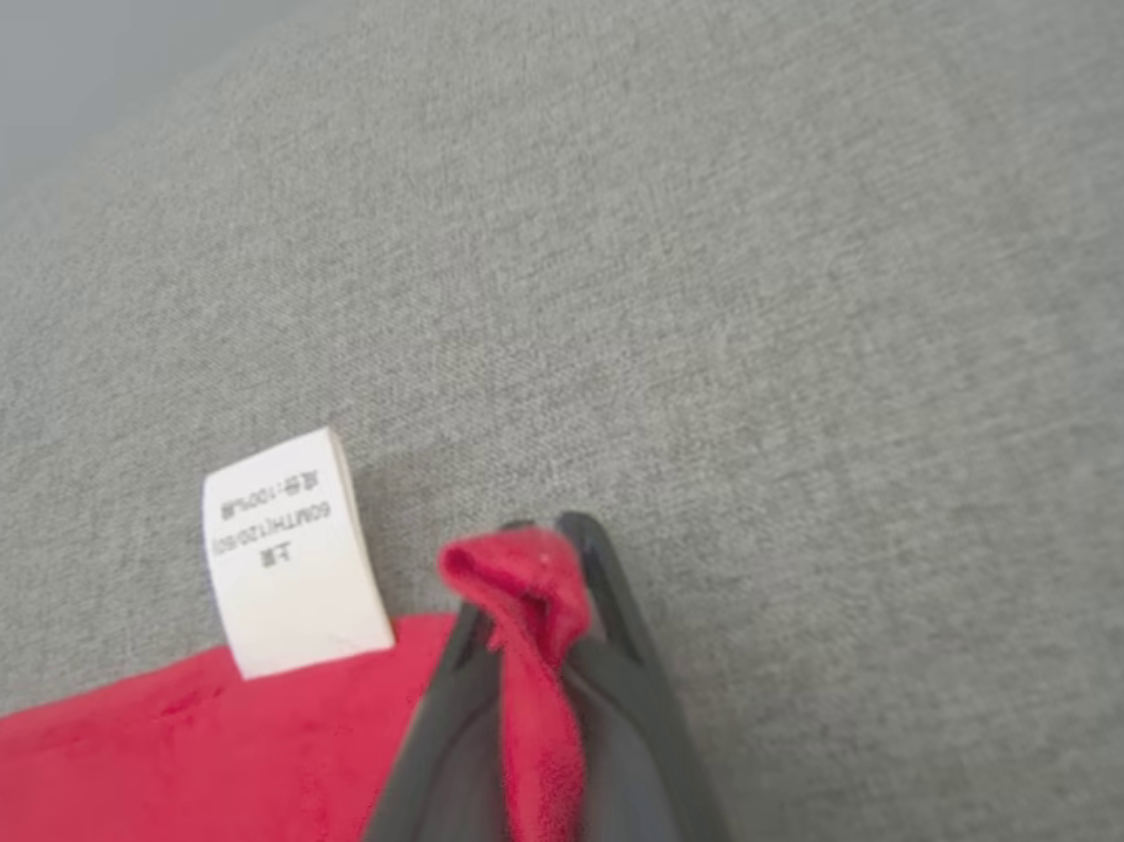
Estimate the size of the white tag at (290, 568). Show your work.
Actual size ≈ 3.0 cm
Edges: (260, 453), (316, 663)
Apparent size = sqrt((316 - 260)^2 + (663 - 453)^2) = 217 px
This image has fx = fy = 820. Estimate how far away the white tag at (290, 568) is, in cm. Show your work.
Depth = focal length * actual size / apparent size = 820 * 3.0 / 217 = 11.3 cm
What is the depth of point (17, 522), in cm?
17.5
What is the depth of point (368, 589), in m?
0.11
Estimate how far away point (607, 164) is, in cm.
14.0
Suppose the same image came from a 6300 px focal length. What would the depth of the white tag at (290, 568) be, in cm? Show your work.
Depth = focal length * actual size / apparent size = 6300 * 3.0 / 217 = 87.1 cm
